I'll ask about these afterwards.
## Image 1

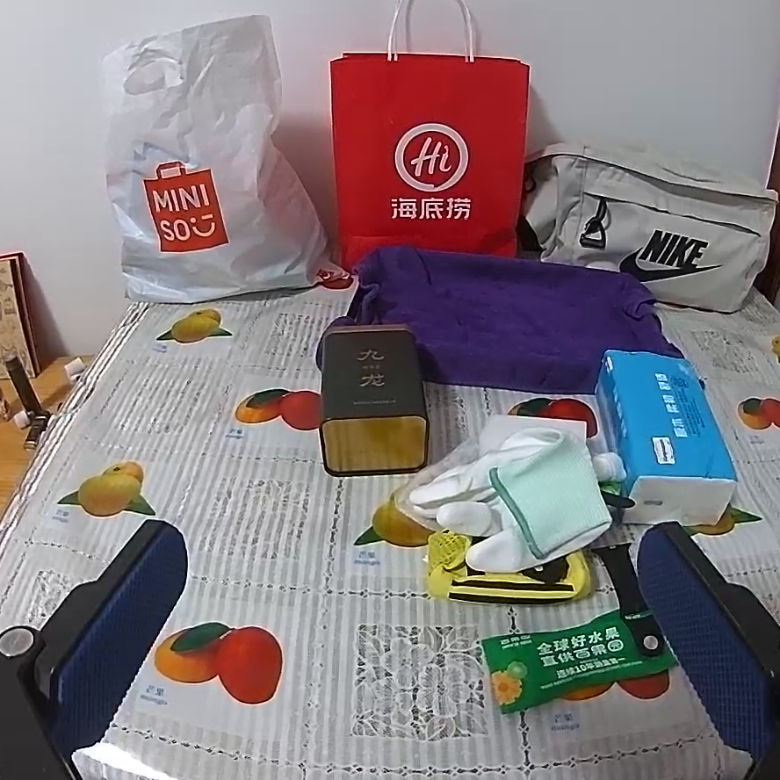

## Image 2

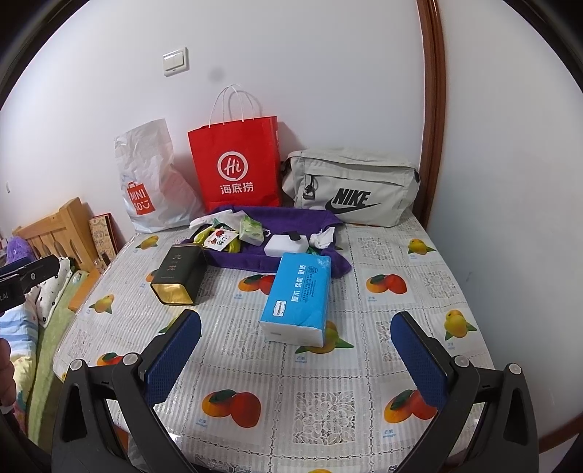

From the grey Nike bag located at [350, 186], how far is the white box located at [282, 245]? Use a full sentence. Measured point to point, the grey Nike bag located at [350, 186] and the white box located at [282, 245] are 235 mm apart.
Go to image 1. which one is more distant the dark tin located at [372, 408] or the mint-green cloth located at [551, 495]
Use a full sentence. Of the dark tin located at [372, 408] and the mint-green cloth located at [551, 495], the one sitting further away is the dark tin.
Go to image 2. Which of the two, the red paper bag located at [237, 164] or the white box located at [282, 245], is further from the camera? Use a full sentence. Looking at the red paper bag located at [237, 164] and the white box located at [282, 245], the one further back is the red paper bag.
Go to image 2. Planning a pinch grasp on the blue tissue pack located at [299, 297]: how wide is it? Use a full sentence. To fit around the blue tissue pack located at [299, 297], the fingers should spread 90 mm.
